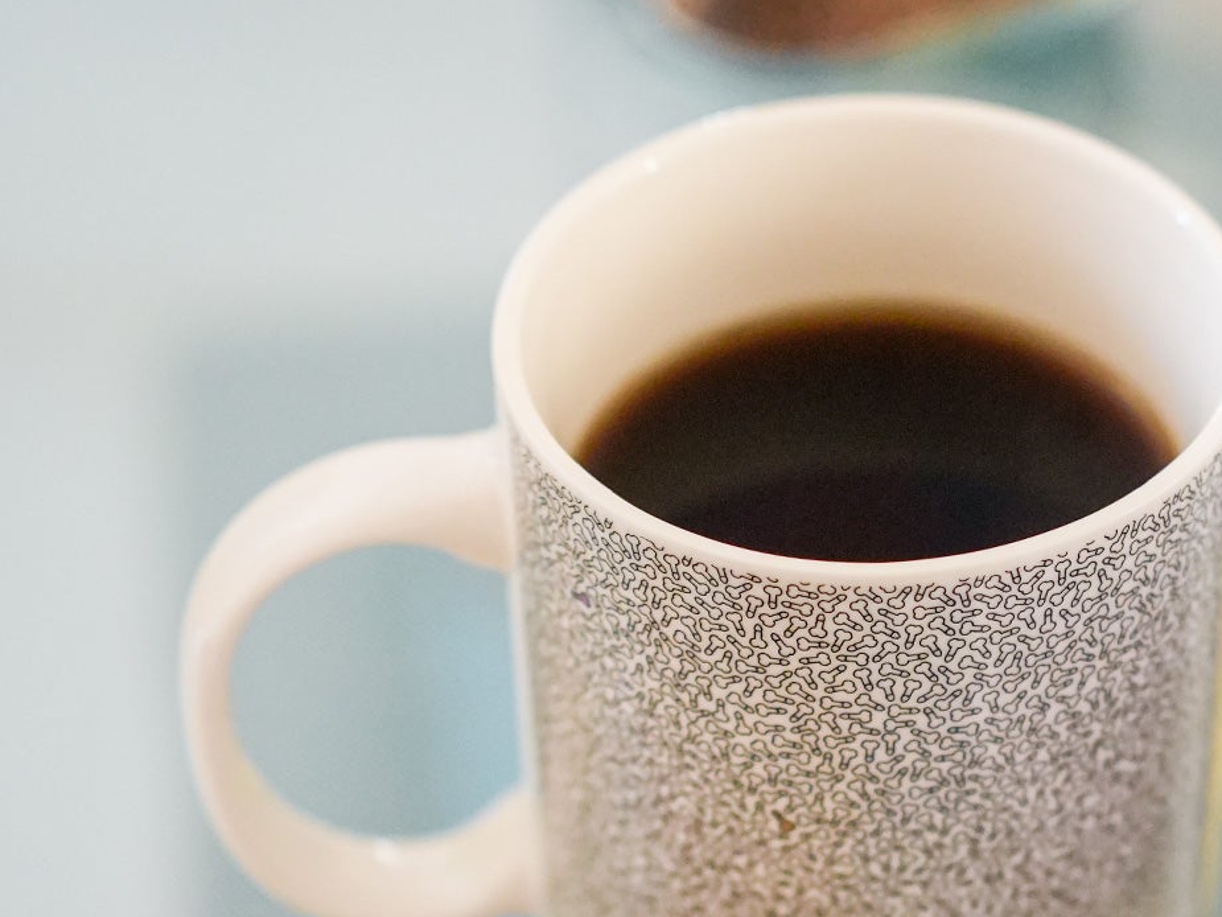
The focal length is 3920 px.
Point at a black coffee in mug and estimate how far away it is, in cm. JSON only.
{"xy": [873, 438], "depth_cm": 47.1}
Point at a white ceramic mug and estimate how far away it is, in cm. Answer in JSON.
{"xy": [815, 714], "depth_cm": 41.2}
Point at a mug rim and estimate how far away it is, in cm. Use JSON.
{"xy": [920, 567], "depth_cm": 39.9}
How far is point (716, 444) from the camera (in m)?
0.47
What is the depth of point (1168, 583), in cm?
41.8
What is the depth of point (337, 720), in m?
0.53
